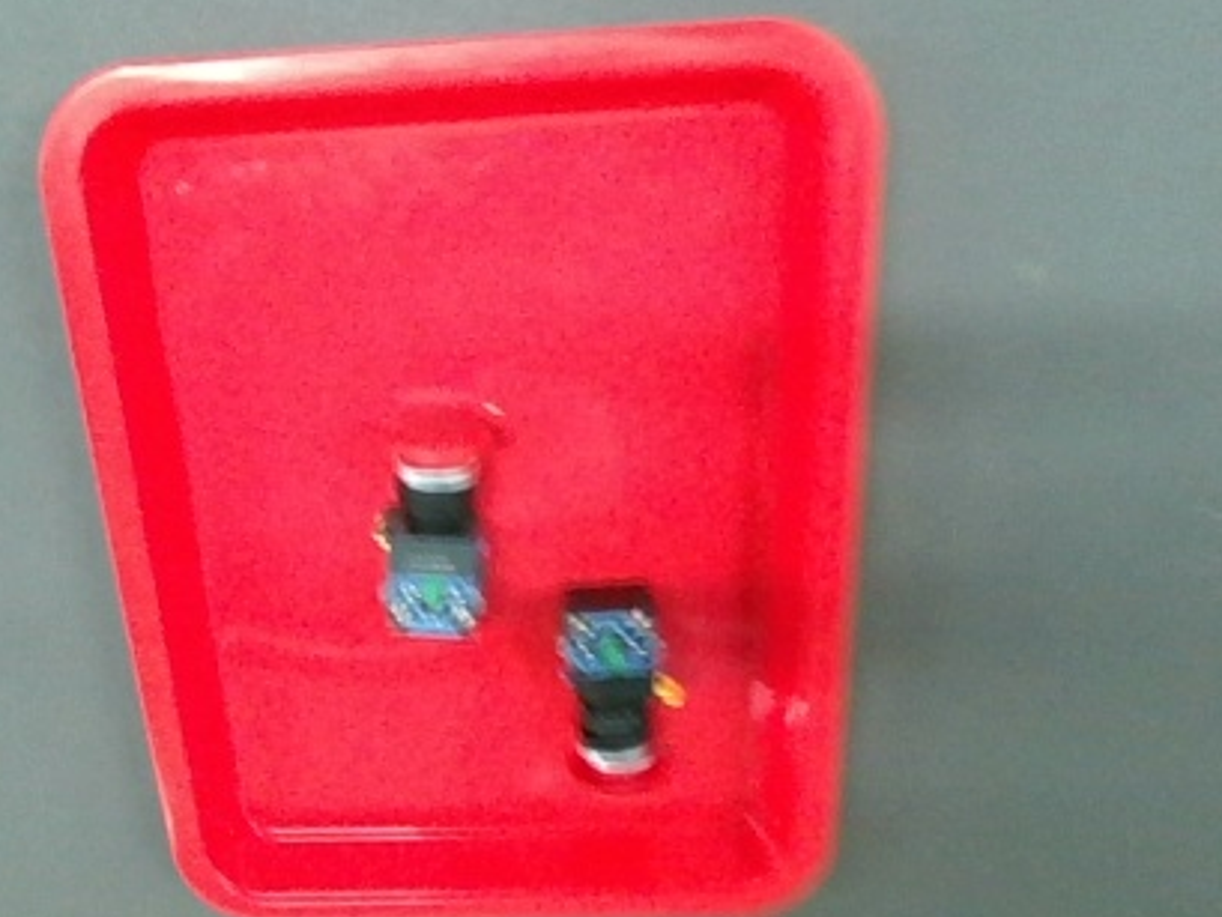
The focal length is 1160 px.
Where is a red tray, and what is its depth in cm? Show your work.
Position in the image: (189, 431)
Endpoints: (106, 507), (861, 463)
Apparent span = √((861 - 106)² + (507 - 463)²) = 756 px
Real span ≈ 26.8 cm
Distance from the camera = focal length · real span / apparent span = 1160 · 26.8 / 756 = 41.1 cm
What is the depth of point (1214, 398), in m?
0.404
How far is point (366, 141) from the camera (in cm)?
38.8
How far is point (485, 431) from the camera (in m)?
0.427
